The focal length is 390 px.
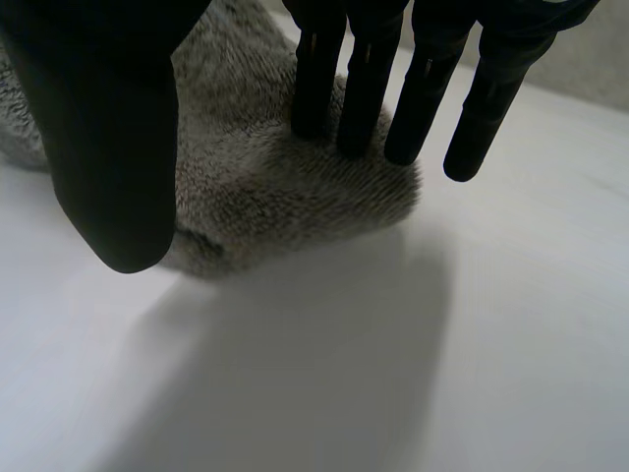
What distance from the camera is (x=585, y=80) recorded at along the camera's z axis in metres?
0.604

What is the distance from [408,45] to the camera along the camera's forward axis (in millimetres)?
660

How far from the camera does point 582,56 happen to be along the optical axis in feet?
1.934

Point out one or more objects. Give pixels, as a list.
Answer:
- bunched towel (247, 197)

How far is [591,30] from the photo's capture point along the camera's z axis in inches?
22.48

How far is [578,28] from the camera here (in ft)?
1.883
